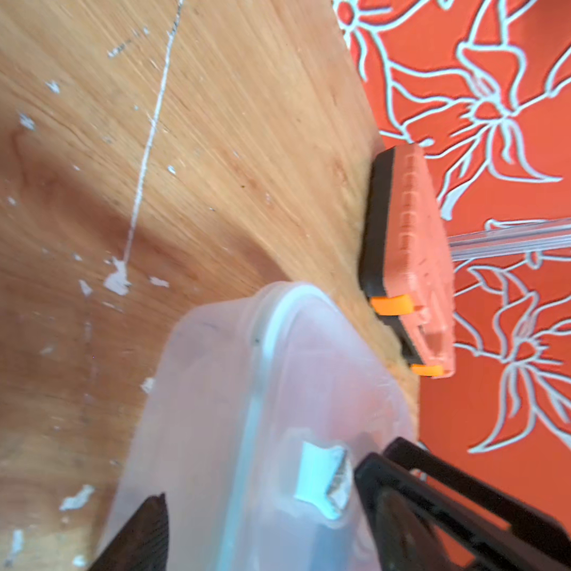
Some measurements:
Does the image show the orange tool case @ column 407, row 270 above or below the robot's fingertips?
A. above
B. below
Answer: A
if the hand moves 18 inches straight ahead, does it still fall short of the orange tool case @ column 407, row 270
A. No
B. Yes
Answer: A
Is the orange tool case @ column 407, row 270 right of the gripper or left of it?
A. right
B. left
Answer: A
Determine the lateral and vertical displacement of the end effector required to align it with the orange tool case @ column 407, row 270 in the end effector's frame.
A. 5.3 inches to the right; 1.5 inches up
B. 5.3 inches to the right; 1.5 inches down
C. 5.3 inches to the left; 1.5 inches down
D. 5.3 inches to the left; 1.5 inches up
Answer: B
